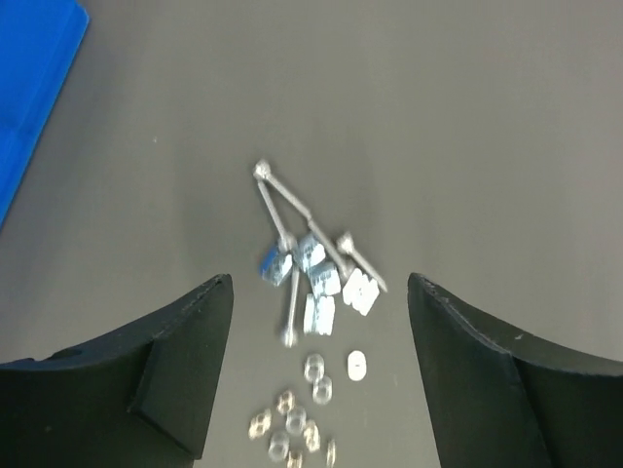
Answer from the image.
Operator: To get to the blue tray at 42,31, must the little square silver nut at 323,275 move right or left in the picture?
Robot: left
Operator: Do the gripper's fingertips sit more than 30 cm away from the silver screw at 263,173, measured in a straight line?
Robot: nope
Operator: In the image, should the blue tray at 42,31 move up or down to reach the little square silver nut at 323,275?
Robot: down
